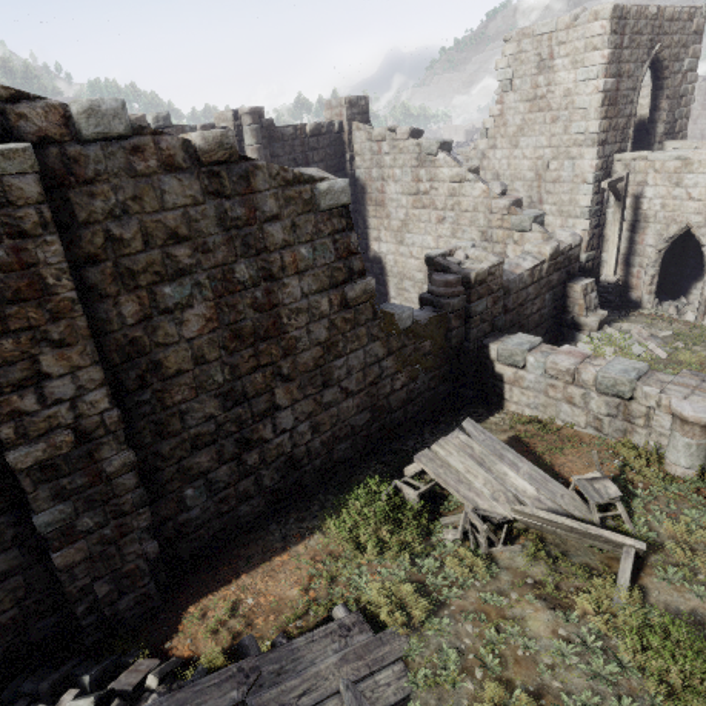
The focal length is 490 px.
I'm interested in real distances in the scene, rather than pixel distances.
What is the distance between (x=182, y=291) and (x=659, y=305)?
18.6 m

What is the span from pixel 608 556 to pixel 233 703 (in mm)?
5776

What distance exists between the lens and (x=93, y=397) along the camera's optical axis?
6.23 meters

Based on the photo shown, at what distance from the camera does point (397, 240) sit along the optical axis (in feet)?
64.4

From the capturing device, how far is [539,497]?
8.59m

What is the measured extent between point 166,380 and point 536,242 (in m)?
11.4

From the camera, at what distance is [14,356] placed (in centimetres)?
551

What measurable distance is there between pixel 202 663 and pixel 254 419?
3657 millimetres

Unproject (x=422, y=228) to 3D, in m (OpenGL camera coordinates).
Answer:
(2.56, 4.66, -18.52)

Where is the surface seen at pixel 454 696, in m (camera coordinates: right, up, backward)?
(1.21, -4.12, -5.97)

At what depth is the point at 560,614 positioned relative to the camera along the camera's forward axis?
6785 millimetres

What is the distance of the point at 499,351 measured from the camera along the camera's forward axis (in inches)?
461

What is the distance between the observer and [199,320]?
24.3 ft

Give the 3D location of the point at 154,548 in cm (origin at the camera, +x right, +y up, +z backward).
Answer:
(-305, -299, -742)

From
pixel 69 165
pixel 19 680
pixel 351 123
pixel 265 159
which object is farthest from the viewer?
pixel 351 123

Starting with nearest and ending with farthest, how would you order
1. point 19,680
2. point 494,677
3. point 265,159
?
point 494,677, point 19,680, point 265,159

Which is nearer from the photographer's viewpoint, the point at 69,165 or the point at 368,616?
the point at 69,165

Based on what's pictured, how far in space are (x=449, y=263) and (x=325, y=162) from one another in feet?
32.8

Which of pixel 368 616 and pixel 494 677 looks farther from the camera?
pixel 368 616

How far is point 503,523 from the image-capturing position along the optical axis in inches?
334

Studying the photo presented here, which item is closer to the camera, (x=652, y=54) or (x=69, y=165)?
(x=69, y=165)

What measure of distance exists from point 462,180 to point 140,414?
43.9ft

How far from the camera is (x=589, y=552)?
7781mm
